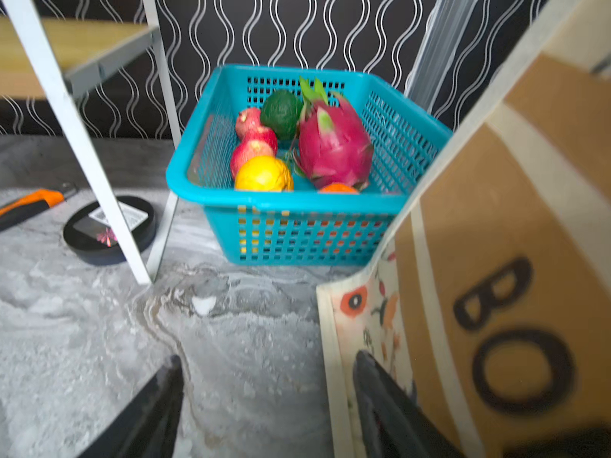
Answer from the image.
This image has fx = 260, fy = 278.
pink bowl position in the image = not in the image
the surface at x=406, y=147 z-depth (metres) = 0.327
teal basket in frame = yes
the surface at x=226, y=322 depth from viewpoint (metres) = 0.208
